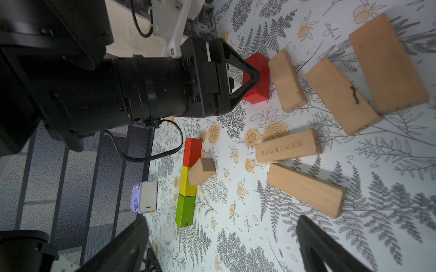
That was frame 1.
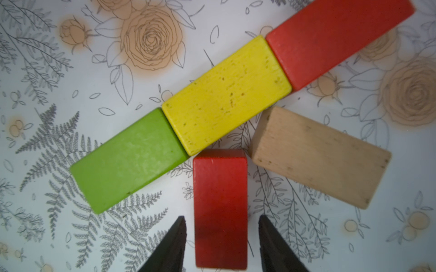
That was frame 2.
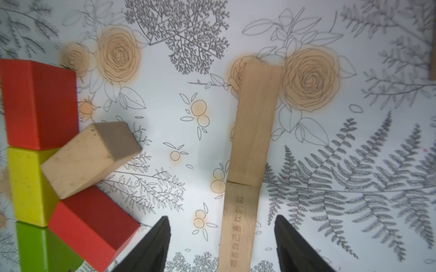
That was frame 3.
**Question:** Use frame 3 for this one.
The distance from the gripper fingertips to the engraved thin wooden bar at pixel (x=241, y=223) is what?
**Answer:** 25 mm.

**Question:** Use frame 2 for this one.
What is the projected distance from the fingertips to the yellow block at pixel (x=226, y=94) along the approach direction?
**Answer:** 15 mm.

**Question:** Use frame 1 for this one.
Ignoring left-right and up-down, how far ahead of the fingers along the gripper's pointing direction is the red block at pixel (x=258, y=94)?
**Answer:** 149 mm.

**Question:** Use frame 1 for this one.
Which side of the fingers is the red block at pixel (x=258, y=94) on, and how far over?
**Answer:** Right: 51 mm.

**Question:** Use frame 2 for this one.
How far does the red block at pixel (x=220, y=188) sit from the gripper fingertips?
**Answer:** 29 mm.

